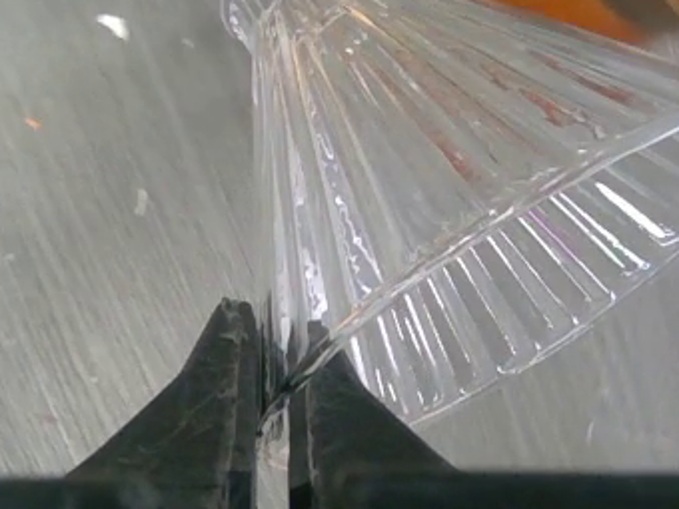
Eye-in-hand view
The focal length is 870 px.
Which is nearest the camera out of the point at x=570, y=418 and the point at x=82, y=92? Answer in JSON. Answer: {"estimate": "point at x=82, y=92"}
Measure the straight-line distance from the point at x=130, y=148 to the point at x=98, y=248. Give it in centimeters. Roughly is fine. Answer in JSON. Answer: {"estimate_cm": 4}
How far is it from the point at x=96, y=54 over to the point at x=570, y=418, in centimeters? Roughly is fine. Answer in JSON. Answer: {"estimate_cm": 25}
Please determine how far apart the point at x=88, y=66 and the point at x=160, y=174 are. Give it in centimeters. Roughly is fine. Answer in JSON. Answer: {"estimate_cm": 5}
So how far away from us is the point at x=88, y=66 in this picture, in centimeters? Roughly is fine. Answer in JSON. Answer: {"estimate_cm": 31}
